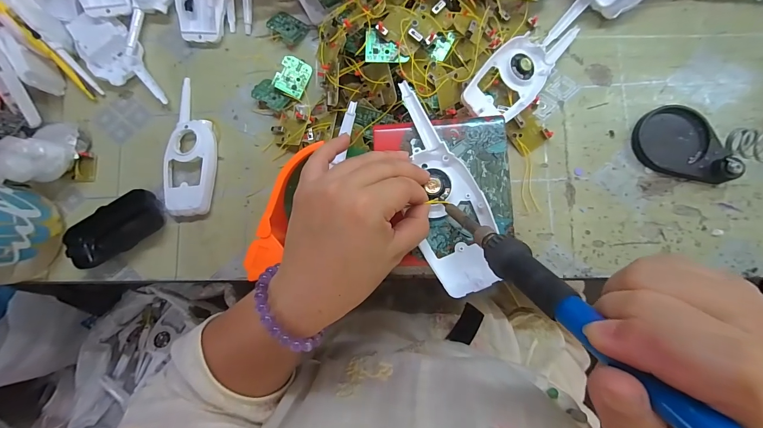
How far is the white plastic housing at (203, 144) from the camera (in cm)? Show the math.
Endpoints: (189, 78), (188, 216)
Physical size ≈ 16.1 cm
Apparent size = √((189 − 188)² + (216 − 78)²) = 138 px
Focal length ≈ 330 px
Distance = focal length × physical size ÷ apparent size = 330 × 16.1 ÷ 138 = 38.5 cm
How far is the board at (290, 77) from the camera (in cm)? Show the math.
Endpoints: (302, 59), (285, 94)
Physical size ≈ 4.4 cm
Apparent size = √((302 − 285)² + (94 − 59)²) = 39 px
Distance = focal length × physical size ÷ apparent size = 330 × 4.4 ÷ 39 = 37.2 cm
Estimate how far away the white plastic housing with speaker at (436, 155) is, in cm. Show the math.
Endpoints: (403, 81), (463, 296)
Physical size ≈ 17.3 cm
Apparent size = √((463 − 403)² + (296 − 81)²) = 223 px
Distance = focal length × physical size ÷ apparent size = 330 × 17.3 ÷ 223 = 25.6 cm
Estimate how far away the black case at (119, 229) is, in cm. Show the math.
Endpoints: (66, 255), (161, 203)
Physical size ≈ 12.5 cm
Apparent size = √((161 − 66)² + (255 − 203)²) = 108 px
Distance = focal length × physical size ÷ apparent size = 330 × 12.5 ÷ 108 = 38.2 cm
